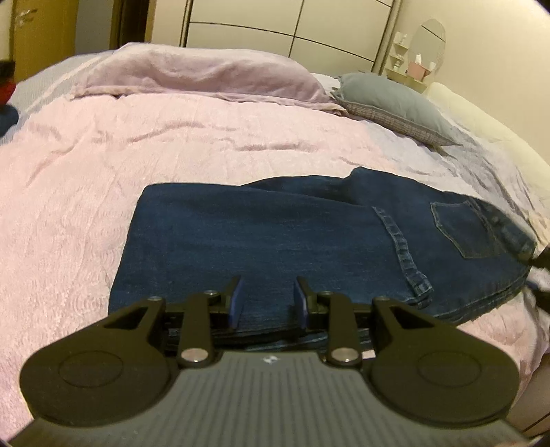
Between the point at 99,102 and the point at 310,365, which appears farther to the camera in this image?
the point at 99,102

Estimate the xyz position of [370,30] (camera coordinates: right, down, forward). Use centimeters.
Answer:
(74.4, -151.4, 149.3)

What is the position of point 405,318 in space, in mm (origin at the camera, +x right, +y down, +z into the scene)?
(48, 35, 81)

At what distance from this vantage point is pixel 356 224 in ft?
0.809

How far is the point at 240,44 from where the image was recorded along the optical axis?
4.949 feet

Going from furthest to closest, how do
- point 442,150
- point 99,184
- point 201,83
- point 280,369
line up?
1. point 442,150
2. point 201,83
3. point 99,184
4. point 280,369

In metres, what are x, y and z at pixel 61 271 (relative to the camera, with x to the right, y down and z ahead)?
(-0.163, 0.037, 0.143)

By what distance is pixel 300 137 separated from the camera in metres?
0.485

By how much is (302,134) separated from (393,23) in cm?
187.6

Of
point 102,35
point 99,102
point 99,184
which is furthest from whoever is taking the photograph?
point 102,35

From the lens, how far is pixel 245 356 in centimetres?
6.1

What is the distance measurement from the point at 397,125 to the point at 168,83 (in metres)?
0.620

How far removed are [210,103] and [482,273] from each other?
579 millimetres

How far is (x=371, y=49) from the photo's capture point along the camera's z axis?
5.298 ft

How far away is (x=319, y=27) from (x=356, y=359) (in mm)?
2089

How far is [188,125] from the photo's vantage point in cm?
42.6

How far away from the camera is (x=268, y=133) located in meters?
0.465

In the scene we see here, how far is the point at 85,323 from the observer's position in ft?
0.403

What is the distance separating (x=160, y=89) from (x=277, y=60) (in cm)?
34.0

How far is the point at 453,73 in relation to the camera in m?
1.136

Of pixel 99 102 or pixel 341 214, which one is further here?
pixel 99 102

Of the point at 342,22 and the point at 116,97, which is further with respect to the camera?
the point at 342,22

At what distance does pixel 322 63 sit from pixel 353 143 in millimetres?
1592
